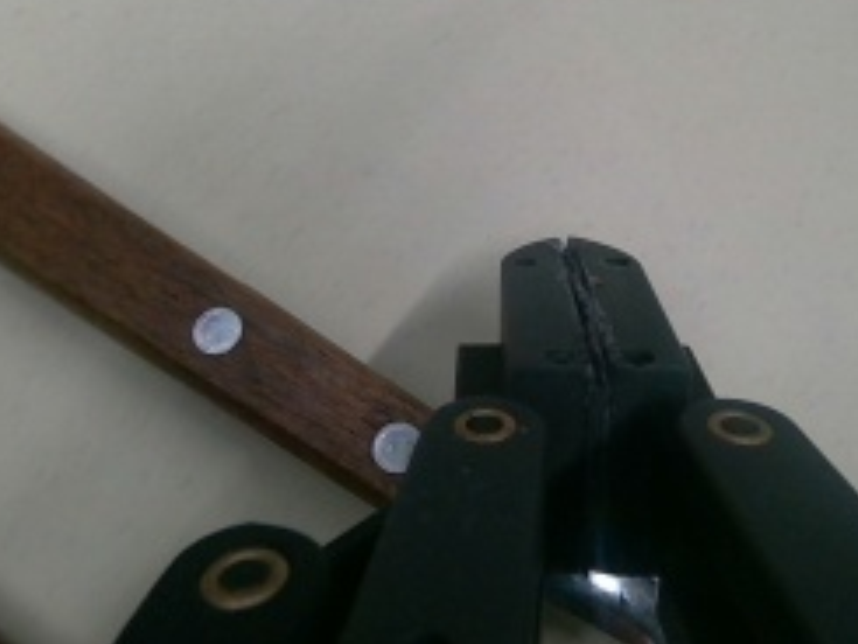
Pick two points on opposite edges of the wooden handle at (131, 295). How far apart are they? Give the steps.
Physical size ≈ 1.4 cm
Edge pixels: (110, 329), (169, 238)
Size in the image = √((169 − 110)² + (329 − 238)²) = 108 px
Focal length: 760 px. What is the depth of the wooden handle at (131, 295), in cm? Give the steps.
Depth = focal length × physical size / size in the image = 760 × 1.4 / 108 = 9.9 cm
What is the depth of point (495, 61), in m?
0.133
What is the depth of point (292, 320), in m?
0.105
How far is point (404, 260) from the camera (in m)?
0.117
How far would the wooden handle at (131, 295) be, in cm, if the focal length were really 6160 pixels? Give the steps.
Depth = focal length × physical size / size in the image = 6160 × 1.4 / 108 = 79.9 cm
